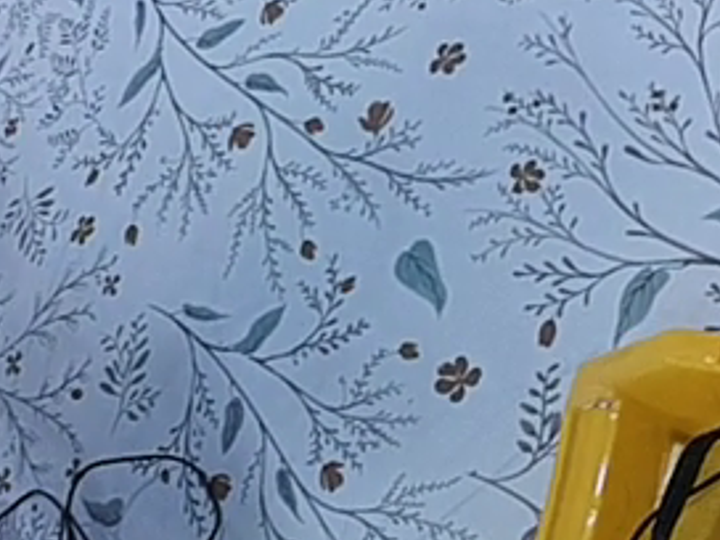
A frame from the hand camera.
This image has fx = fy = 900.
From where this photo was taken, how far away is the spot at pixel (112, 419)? Roughly 0.401 m.
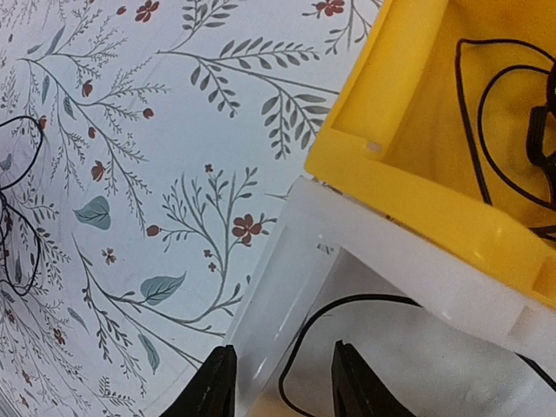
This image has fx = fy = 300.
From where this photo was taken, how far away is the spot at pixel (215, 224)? Roughly 0.135 m.
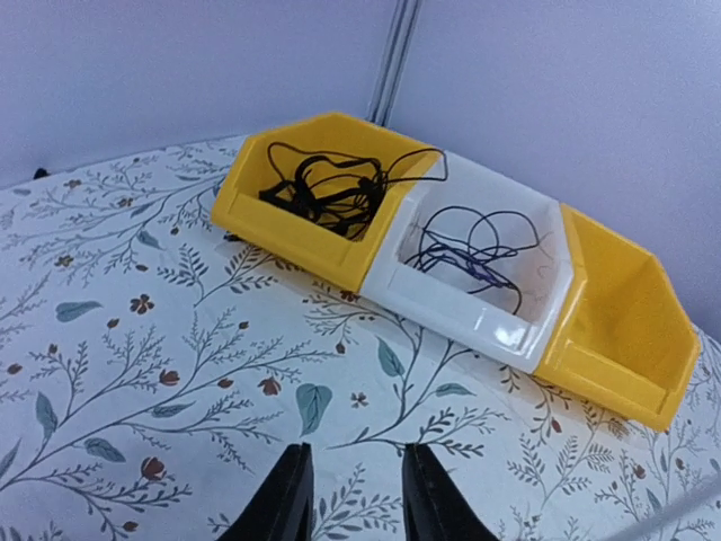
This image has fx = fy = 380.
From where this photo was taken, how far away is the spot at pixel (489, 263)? Roughly 0.328 m.
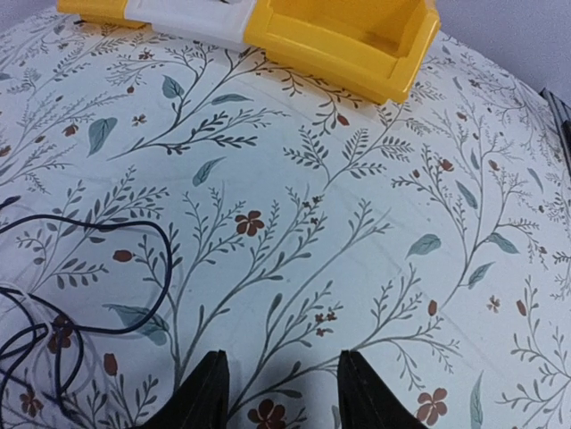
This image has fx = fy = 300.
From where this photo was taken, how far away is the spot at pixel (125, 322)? Roughly 0.110 m.
